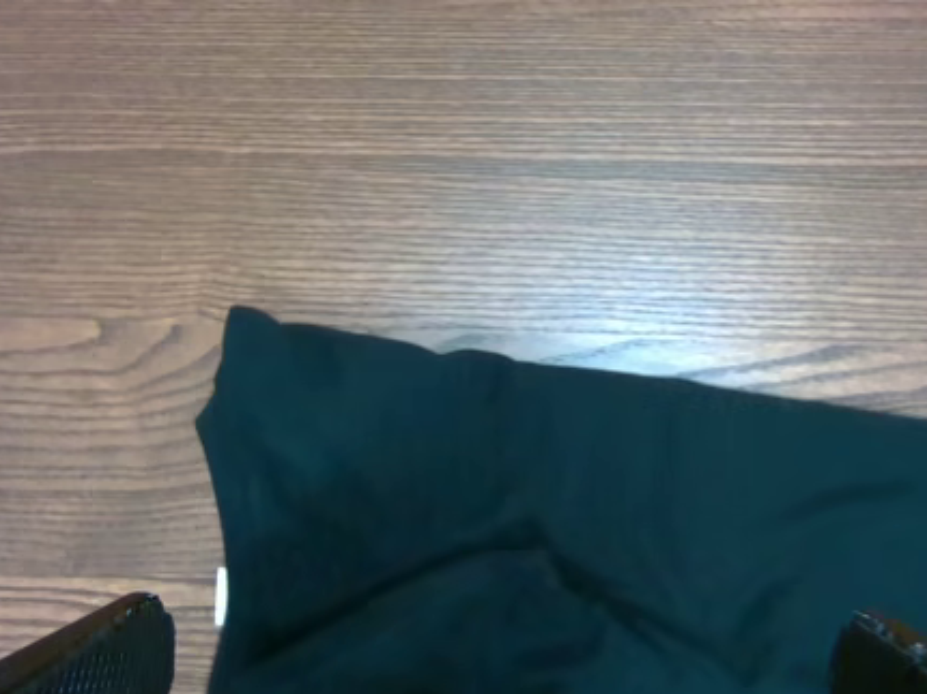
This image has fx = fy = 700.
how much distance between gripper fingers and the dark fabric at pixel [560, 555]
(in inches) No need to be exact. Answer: 9in
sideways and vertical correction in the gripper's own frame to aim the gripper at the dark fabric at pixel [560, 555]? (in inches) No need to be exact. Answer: right: 1in, down: 6in
